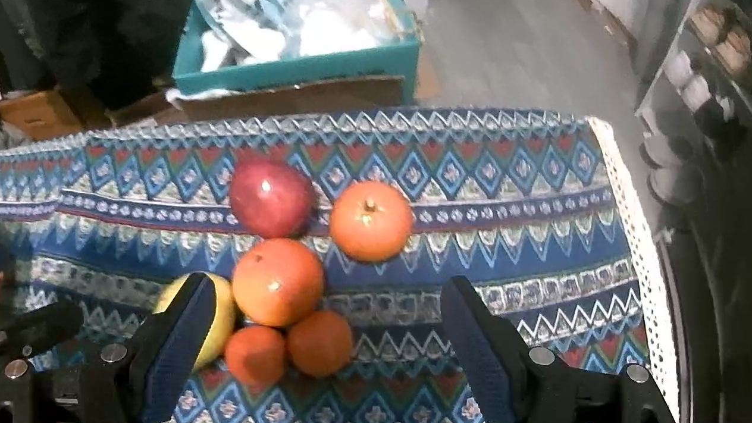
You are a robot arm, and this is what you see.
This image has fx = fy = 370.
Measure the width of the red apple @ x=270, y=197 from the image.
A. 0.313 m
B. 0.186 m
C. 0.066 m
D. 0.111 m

C

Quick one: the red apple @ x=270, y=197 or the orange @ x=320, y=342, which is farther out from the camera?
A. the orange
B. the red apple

B

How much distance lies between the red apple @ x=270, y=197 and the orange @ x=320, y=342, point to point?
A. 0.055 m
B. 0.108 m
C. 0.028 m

B

